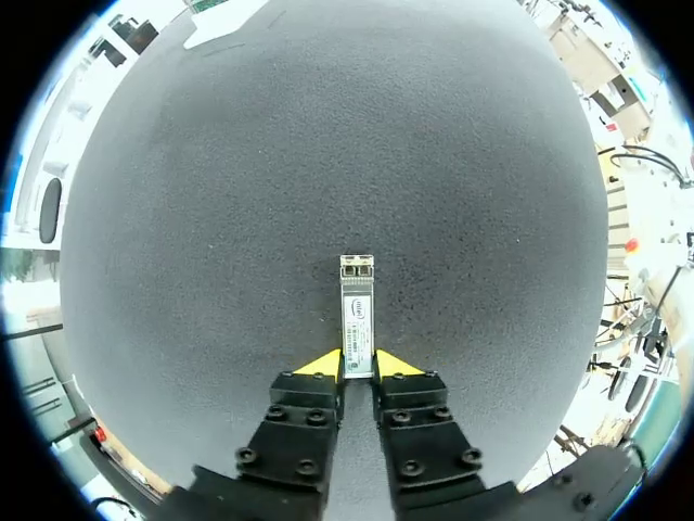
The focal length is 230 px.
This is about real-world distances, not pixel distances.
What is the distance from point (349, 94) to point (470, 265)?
4.46 inches

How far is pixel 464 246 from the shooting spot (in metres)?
0.101

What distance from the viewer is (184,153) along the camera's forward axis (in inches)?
4.04

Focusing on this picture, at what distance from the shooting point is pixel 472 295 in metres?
0.100

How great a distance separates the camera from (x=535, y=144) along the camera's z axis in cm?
10.3

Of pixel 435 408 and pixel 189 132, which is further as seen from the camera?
pixel 189 132

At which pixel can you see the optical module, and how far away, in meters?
[358,306], 0.095 meters

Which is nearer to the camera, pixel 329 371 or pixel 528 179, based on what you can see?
pixel 329 371

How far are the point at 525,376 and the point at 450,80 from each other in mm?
193

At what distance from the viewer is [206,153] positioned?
103mm

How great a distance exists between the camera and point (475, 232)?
0.332 feet

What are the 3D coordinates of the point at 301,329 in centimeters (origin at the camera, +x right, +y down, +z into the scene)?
(-2.5, 2.9, 10.0)

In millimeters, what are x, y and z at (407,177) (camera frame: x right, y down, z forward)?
(24, -42, 102)

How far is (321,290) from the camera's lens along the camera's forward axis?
100 millimetres

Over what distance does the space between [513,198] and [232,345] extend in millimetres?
170

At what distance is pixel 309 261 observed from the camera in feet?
0.331

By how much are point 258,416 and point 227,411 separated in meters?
0.022

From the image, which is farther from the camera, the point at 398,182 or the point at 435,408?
the point at 398,182
